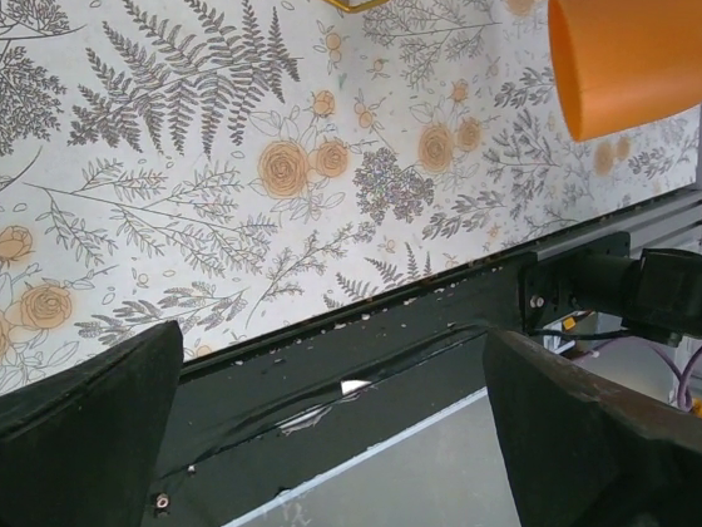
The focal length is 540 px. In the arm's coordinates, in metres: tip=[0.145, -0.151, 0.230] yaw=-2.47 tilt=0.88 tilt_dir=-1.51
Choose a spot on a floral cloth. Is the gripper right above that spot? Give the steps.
Floral cloth: at (128, 147)
Spot straight below the gripper: (126, 247)
Error right in the picture ≈ 0.005 m
Error up in the picture ≈ 0.060 m
Picture right, in the arm's axes = (cos(yaw), sin(yaw)) = (cos(-2.47), sin(-2.47)) = (-0.783, -0.622)
Picture up, in the arm's axes = (-sin(yaw), cos(yaw)) = (0.622, -0.783)
Move = error right × picture right + error up × picture up = 0.005 × (-0.783, -0.622) + 0.060 × (0.622, -0.783) = (0.033, -0.050) m
Goal = tip + move = (0.145, -0.151) + (0.033, -0.050) = (0.178, -0.201) m
Distance to move = √(0.033² + (-0.050)²) = 0.060 m
Lined up (within 0.02 m)? 0.060 ≥ 0.02, so no
